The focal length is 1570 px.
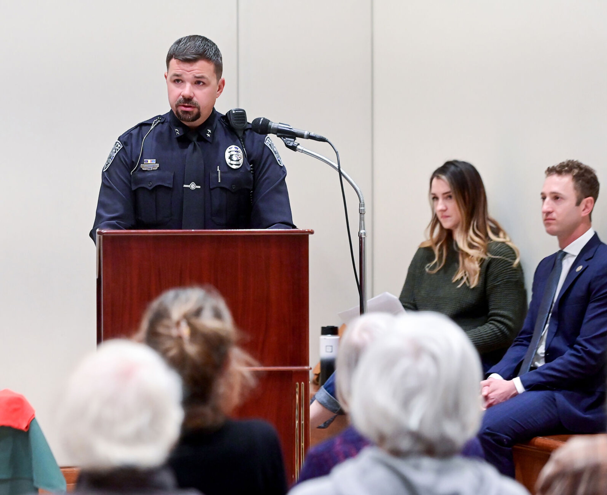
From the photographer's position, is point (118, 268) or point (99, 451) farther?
point (118, 268)

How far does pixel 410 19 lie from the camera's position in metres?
9.19

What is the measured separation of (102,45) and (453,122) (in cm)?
201

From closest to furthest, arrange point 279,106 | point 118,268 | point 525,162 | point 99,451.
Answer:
1. point 99,451
2. point 118,268
3. point 525,162
4. point 279,106

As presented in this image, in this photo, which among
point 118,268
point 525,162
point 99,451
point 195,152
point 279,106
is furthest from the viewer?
point 279,106

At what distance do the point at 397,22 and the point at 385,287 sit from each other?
1.59m

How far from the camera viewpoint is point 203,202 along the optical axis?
20.9 feet

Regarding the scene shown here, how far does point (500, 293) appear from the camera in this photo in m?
7.12

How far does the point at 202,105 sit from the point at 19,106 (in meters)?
2.61

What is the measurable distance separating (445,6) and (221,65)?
2.61 m

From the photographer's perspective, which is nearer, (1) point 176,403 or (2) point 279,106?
(1) point 176,403

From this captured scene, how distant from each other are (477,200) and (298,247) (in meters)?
2.91

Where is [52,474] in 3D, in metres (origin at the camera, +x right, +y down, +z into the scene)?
(-0.97, 0.88, 6.07)

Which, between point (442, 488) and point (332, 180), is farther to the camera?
point (332, 180)

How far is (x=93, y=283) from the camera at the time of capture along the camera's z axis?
346 inches

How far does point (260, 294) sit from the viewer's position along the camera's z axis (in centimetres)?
474

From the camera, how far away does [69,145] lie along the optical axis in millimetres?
8719

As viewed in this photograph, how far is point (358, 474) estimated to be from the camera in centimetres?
225

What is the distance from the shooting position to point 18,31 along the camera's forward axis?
860 cm

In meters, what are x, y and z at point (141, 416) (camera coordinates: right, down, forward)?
(-0.23, 0.24, 2.19)

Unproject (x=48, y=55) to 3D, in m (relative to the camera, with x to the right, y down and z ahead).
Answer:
(-1.41, -1.06, 8.68)

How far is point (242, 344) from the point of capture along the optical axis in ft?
15.5

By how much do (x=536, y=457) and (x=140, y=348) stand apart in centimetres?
349
